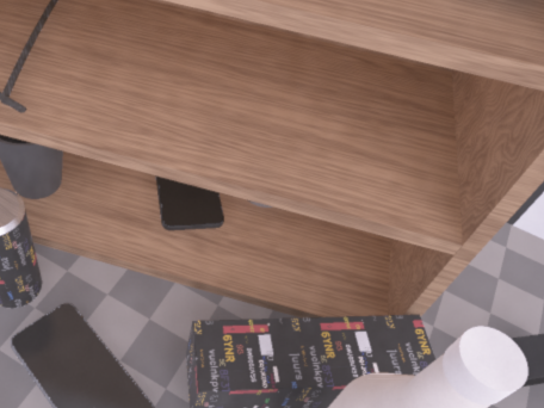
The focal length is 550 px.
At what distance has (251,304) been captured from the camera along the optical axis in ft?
1.937

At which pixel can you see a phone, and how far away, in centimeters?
[82, 381], 49.3 centimeters

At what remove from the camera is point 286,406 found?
0.506m

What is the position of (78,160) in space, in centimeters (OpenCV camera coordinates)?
(-23.6, -5.3, 64.5)

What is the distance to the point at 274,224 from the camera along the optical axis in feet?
2.120

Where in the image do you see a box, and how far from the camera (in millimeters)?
(295, 360), 484 millimeters

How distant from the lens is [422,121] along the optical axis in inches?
21.70

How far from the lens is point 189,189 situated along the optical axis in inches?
25.28

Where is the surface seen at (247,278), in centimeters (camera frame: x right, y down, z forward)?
(-2.7, 8.0, 59.3)

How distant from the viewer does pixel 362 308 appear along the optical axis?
60.1cm

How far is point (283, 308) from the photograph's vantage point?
1.922 ft

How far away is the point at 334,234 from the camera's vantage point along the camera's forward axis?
2.151 ft

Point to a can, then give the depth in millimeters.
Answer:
(2, 246), 444 millimeters
